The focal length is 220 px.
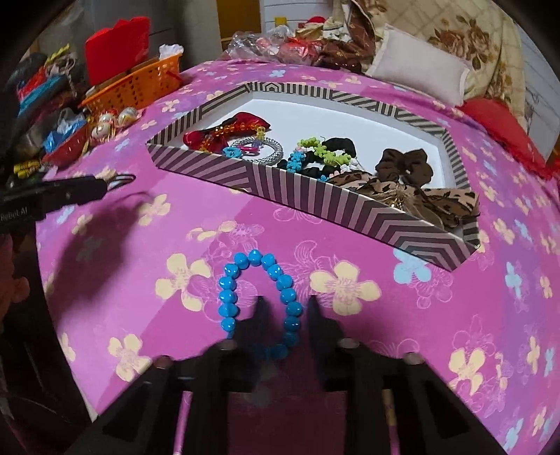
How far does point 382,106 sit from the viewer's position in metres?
0.238

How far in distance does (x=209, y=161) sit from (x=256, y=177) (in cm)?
4.8

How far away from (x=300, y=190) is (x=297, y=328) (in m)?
0.092

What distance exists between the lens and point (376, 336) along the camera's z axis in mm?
117

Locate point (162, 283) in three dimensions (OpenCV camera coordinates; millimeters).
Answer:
(-88, 26, 140)

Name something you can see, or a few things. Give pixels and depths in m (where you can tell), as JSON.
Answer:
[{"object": "striped box", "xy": [315, 196], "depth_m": 0.147}, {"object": "blue bead bracelet", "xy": [259, 297]}]

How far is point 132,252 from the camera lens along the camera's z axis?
0.156 meters

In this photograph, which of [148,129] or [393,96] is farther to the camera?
[393,96]

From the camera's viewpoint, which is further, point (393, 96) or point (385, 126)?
point (393, 96)

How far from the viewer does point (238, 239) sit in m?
0.158

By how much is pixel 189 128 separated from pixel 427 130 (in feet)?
1.097

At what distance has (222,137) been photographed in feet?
0.721

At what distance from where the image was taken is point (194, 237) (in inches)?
6.36

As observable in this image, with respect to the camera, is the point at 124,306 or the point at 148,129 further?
the point at 148,129

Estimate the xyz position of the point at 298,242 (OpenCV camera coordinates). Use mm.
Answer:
(12, -4, 155)

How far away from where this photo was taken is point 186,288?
13.8cm

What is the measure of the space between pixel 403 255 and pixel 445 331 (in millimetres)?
67

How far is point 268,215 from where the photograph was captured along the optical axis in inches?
6.71
